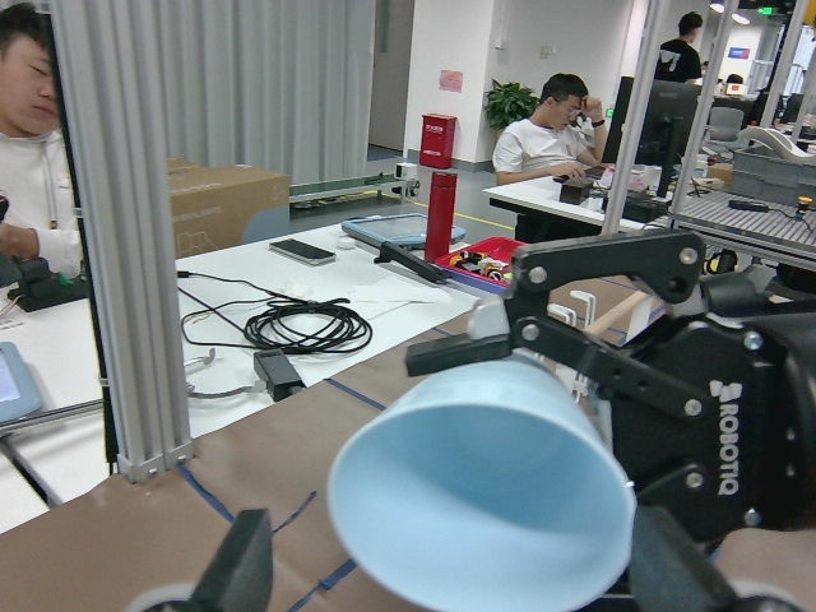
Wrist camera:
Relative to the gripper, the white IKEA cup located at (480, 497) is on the right.
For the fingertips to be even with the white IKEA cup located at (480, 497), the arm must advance 0.05 meters.
